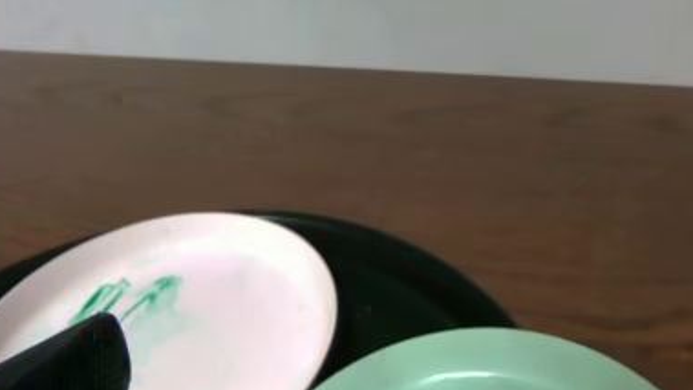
Please give distance of the point at (x=569, y=105) from the point at (x=147, y=152).
(a) 418mm (b) 247mm
=> (a)
The point at (x=280, y=22) closer than 1000mm to the lens?
(a) No (b) Yes
=> (b)
Less than 400mm between the lens and the point at (x=147, y=152)?
(a) Yes (b) No
=> (b)
Say the depth of the point at (x=569, y=105).
(a) 992mm (b) 356mm (c) 213mm (d) 594mm
=> (d)
Which is at less depth: the point at (x=302, y=44) or the point at (x=330, y=162)?
(a) the point at (x=330, y=162) (b) the point at (x=302, y=44)
=> (a)
What's the camera's distance to the point at (x=611, y=19)?
(a) 551mm (b) 1819mm (c) 1001mm
=> (a)
